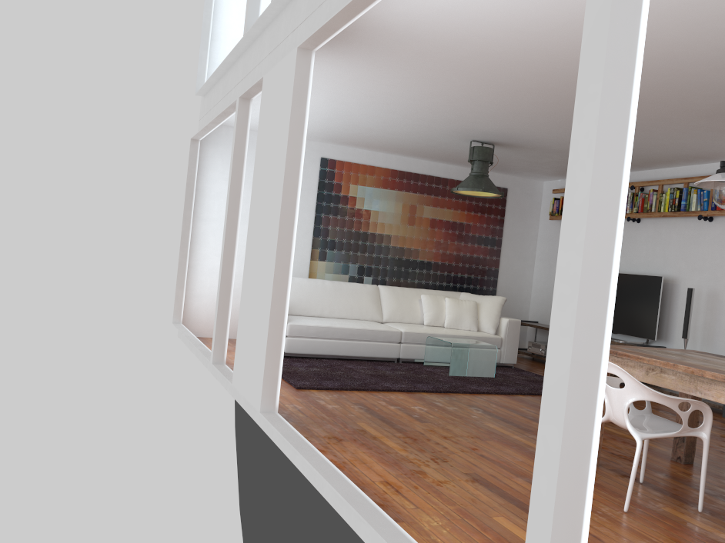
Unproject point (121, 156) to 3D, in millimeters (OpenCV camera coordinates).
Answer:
(-3119, -1492, 8899)

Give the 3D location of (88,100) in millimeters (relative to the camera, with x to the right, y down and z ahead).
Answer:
(-3401, -2123, 8517)

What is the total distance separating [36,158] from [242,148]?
4.09m

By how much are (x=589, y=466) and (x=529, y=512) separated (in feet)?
0.59

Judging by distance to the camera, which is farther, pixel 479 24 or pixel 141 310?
pixel 141 310

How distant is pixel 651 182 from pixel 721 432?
317 cm

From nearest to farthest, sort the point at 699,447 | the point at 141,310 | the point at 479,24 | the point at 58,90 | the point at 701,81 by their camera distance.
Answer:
the point at 479,24
the point at 701,81
the point at 699,447
the point at 58,90
the point at 141,310

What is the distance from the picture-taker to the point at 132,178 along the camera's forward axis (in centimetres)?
903

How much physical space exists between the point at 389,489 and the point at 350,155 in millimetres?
5912

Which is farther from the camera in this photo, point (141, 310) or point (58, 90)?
point (141, 310)

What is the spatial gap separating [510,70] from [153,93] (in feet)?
19.0

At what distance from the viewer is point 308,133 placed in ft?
26.2

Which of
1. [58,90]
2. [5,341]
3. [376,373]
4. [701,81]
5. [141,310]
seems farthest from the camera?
[141,310]

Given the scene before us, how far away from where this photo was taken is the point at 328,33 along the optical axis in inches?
141

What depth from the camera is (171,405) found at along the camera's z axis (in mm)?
8731

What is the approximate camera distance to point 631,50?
1.53m

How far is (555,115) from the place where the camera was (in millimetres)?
5841

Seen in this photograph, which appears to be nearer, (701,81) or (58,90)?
(701,81)

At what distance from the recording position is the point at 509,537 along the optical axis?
9.38ft

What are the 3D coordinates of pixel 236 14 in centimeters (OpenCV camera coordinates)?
(-147, -301, 802)

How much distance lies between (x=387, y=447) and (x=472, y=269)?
5605 millimetres

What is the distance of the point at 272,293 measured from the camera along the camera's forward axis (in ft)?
12.8

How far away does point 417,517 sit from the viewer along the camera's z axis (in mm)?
2982
